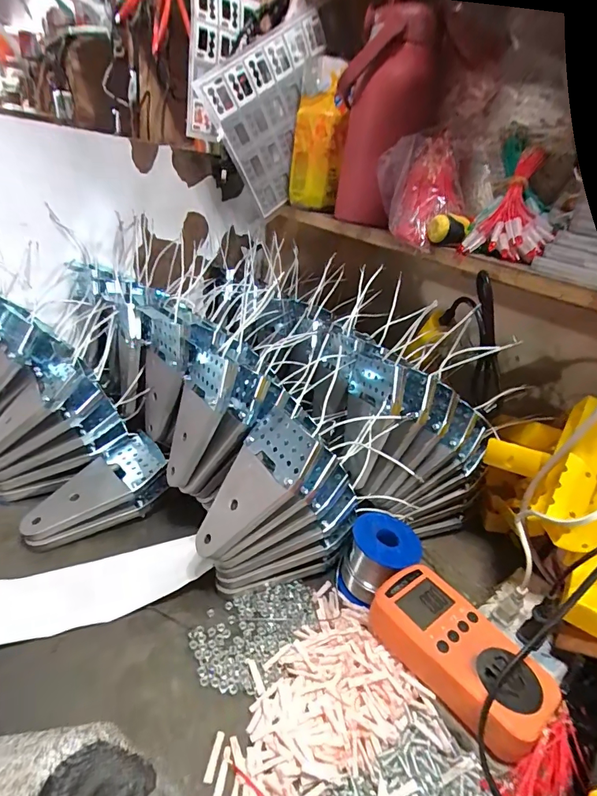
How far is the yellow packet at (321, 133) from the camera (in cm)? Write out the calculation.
Opposite edges: (329, 56), (308, 210)
Real size ≈ 20.1 cm
Apparent size = sqrt((329 - 308)^2 + (210 - 56)^2) = 155 px
Focal length ≈ 420 px
Depth = focal length * real size / apparent size = 420 * 20.1 / 155 = 54.5 cm
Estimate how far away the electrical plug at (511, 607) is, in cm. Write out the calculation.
Opposite edges: (519, 587), (498, 625)
Real size ≈ 3.8 cm
Apparent size = sqrt((519 - 498)^2 + (625 - 587)^2) = 43 px
Depth = focal length * real size / apparent size = 420 * 3.8 / 43 = 37.1 cm
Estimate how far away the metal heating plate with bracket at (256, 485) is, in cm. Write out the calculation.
Opposite edges: (298, 421), (213, 561)
Real size ≈ 13.6 cm
Apparent size = sqrt((298 - 213)^2 + (561 - 421)^2) = 164 px
Depth = focal length * real size / apparent size = 420 * 13.6 / 164 = 34.8 cm
